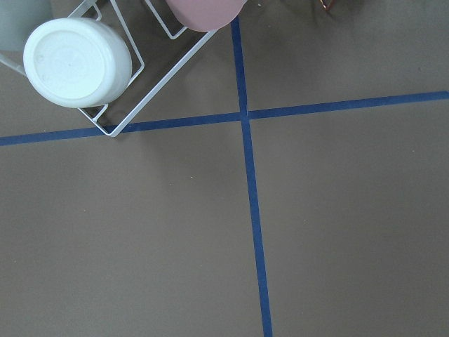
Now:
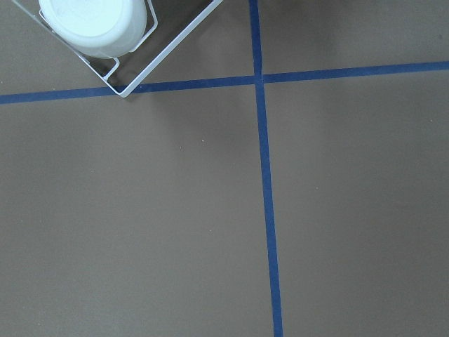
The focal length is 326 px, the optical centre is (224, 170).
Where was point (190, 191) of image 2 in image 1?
[180, 227]
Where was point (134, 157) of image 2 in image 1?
[124, 195]
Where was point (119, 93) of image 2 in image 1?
[108, 133]
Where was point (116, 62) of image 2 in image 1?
[105, 105]
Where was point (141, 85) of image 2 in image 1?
[130, 124]
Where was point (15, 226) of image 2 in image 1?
[8, 266]
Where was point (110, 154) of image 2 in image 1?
[101, 192]
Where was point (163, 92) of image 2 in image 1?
[151, 130]
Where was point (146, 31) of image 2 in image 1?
[133, 73]
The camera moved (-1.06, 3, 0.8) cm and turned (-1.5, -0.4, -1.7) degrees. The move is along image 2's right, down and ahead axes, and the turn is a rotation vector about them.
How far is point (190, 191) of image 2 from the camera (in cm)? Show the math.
Same point in image 1: (180, 227)
Lens distortion: small
Without the rotation = (180, 227) rotated by (1.5, 0.4, 1.7) degrees = (181, 217)
Disparity in y = 217 − 191 = 26 px
Pixels from centre = 217 − 170 = 47 px
Depth = (focal length × move down − pixels from centre × move ahead) / disparity = (326 × 3 − 47 × 0.8) / 26 = (978 − 37.6) / 26 = 940.4 / 26 = 36.2 cm
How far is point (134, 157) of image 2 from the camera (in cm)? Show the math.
Same point in image 1: (124, 195)
Lens distortion: small
Without the rotation = (124, 195) rotated by (1.5, 0.4, 1.7) degrees = (126, 183)
Disparity in y = 183 − 157 = 26 px
Pixels from centre = 183 − 170 = 13 px
Depth = (focal length × move down − pixels from centre × move ahead) / disparity = (326 × 3 − 13 × 0.8) / 26 = (978 − 10.4) / 26 = 967.6 / 26 = 37.2 cm
